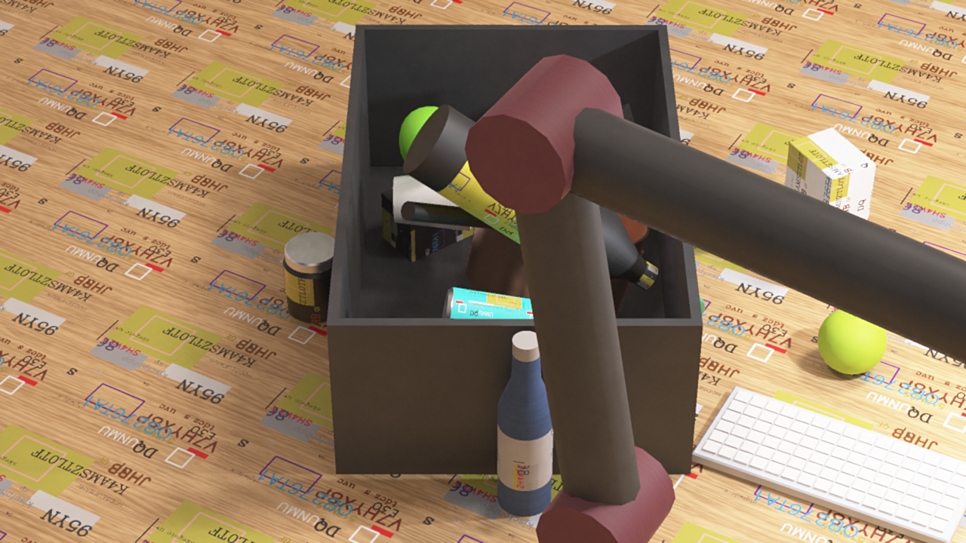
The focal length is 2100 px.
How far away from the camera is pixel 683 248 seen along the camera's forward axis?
2330 mm

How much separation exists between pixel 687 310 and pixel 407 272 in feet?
1.605

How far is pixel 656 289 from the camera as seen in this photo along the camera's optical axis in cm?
261.7

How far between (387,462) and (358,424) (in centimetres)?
6.6

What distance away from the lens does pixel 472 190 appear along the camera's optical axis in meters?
2.273

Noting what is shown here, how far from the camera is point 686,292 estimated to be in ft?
7.520

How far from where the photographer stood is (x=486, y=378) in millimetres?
2274

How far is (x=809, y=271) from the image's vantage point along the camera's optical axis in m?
1.711

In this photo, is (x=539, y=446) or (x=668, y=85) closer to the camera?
(x=539, y=446)

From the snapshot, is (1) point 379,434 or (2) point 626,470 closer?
(2) point 626,470

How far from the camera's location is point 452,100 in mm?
2755

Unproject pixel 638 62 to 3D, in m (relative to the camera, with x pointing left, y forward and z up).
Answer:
(-0.202, 2.716, 0.271)

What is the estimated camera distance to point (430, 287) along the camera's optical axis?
2.621 m

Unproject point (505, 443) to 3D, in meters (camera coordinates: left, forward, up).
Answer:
(-0.024, 2.255, -0.185)

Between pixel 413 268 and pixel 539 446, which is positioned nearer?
pixel 539 446

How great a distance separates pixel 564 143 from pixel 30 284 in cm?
107.0

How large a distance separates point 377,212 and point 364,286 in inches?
6.11
